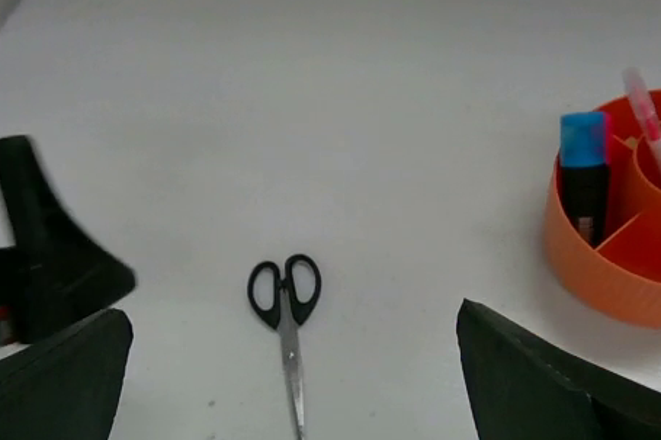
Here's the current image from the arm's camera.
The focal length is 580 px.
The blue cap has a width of 3 centimetres.
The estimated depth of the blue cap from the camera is 36 centimetres.
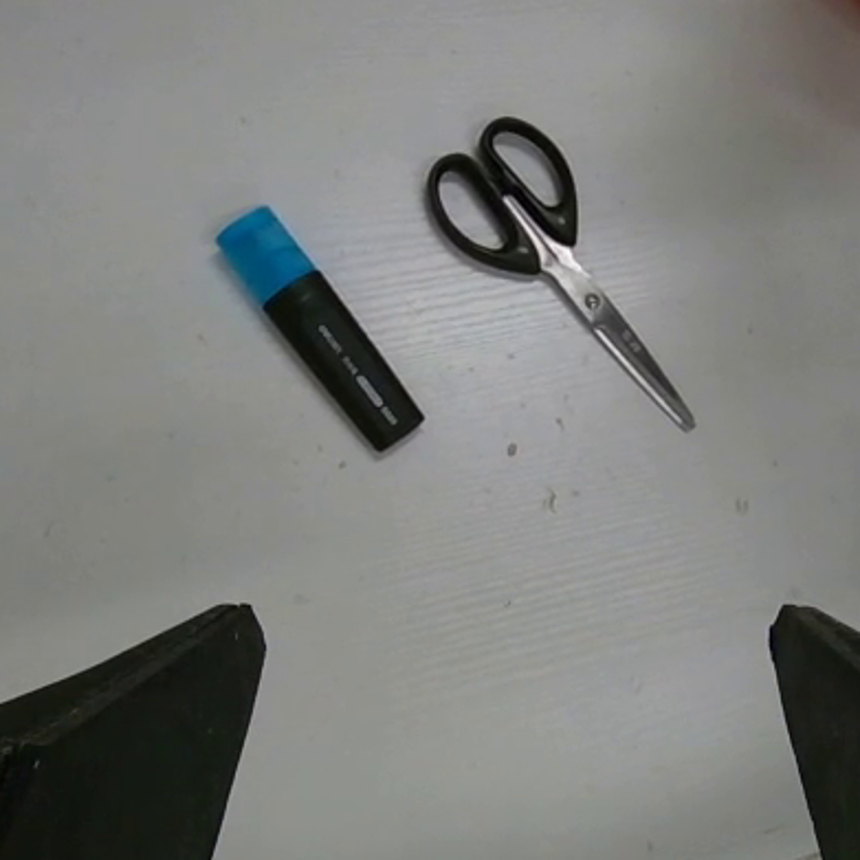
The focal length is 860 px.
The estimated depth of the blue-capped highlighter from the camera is 33 centimetres.
